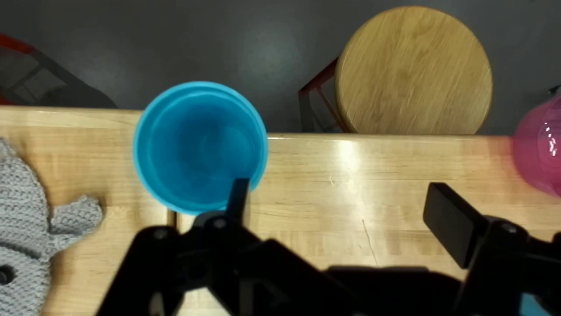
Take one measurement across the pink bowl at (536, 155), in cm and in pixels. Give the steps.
True size ≈ 8.2 cm
Edge pixels: (536, 107), (536, 188)
Size in the image = 188 − 107 = 81 px
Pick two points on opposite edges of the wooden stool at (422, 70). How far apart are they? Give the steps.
True size ≈ 39.9 cm
Edge pixels: (324, 70), (490, 70)
Size in the image = 490 − 324 = 166 px
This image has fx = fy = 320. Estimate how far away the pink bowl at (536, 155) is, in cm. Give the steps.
Distance = focal length × true size / size in the image = 320 × 8.2 / 81 = 32.4 cm
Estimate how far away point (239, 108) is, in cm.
20.5
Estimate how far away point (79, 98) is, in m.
1.303
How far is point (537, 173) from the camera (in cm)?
31.7
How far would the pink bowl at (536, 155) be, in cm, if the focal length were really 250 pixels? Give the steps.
Distance = focal length × true size / size in the image = 250 × 8.2 / 81 = 25.3 cm
